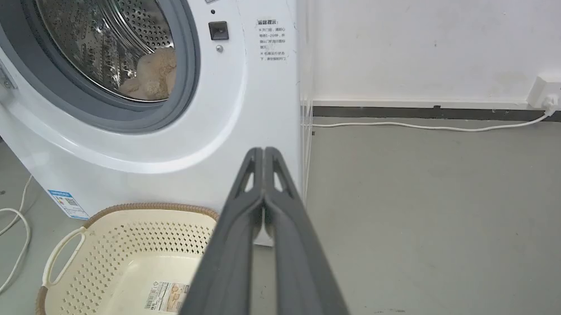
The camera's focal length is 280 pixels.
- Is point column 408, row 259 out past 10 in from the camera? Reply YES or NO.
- YES.
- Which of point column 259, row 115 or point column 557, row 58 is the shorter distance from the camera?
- Point column 259, row 115.
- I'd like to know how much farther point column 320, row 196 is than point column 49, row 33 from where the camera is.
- 12.0 in.
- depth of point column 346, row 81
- 35.3 in.
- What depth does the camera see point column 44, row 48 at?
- 17.1 in.
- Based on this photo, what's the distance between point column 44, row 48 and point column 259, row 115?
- 16.4 in.
